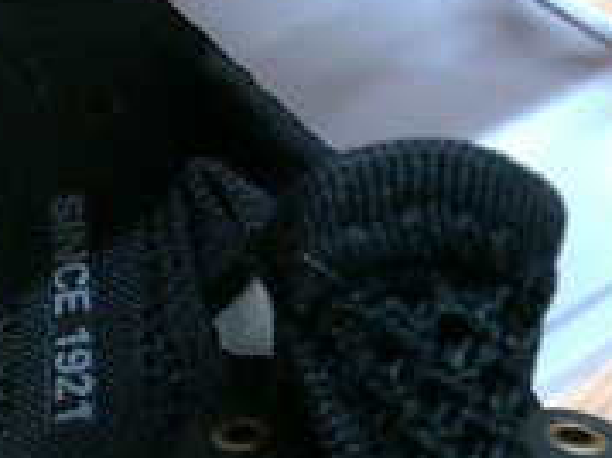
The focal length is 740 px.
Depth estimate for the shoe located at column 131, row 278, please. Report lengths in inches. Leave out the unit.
4.5

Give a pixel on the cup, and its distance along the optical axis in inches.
No cup visible

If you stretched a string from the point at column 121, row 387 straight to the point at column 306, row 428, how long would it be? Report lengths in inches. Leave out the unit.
1.5

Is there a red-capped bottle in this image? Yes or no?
No

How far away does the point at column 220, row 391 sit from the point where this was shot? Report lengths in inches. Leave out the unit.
4.0

